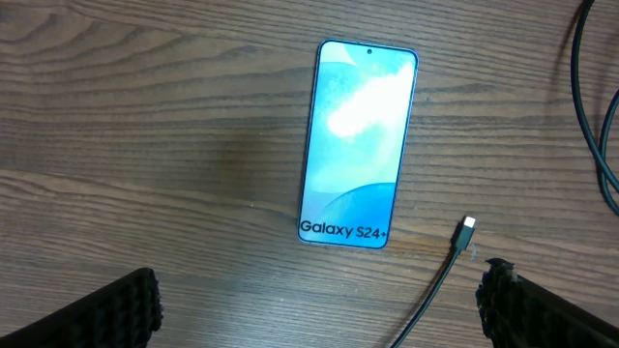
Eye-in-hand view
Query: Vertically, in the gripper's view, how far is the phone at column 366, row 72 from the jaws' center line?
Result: 3.8 cm up
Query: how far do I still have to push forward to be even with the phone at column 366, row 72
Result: 17.3 cm
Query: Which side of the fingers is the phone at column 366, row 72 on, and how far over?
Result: 4.2 cm right
